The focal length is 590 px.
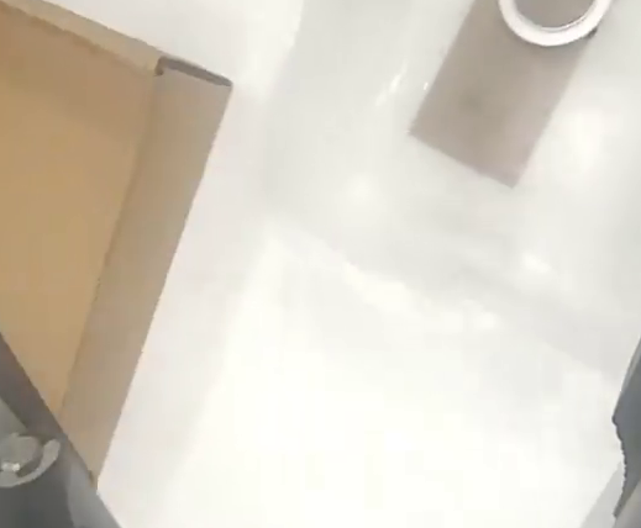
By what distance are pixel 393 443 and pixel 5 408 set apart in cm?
25.8

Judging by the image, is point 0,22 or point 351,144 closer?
point 351,144

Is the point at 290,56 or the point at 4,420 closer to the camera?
the point at 4,420

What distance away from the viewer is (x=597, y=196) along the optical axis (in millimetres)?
274

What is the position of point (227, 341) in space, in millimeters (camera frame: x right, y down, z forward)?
(-54, 45, 350)

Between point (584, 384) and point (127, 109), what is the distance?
294 millimetres

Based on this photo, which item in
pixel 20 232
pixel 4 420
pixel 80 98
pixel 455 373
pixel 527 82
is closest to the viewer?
pixel 4 420

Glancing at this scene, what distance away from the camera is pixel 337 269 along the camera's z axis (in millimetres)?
323

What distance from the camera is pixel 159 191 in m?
0.31

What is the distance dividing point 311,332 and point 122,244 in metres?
0.11

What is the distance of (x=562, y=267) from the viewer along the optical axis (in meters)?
0.28

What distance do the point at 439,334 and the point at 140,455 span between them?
0.21m

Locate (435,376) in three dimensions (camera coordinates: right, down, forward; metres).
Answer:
(0.061, 0.060, 0.309)

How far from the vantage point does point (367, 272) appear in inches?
12.48

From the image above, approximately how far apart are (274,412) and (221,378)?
39 mm

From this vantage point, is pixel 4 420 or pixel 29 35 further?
pixel 29 35

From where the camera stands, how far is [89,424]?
1.146 feet

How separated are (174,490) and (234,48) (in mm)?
269

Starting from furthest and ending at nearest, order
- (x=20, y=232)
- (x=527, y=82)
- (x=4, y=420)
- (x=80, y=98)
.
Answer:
1. (x=20, y=232)
2. (x=80, y=98)
3. (x=527, y=82)
4. (x=4, y=420)

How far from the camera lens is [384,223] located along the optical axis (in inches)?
12.26

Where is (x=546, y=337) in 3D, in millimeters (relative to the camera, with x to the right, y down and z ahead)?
(113, 36, 286)

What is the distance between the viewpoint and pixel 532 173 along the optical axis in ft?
0.93

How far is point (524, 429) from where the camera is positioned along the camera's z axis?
29.3cm
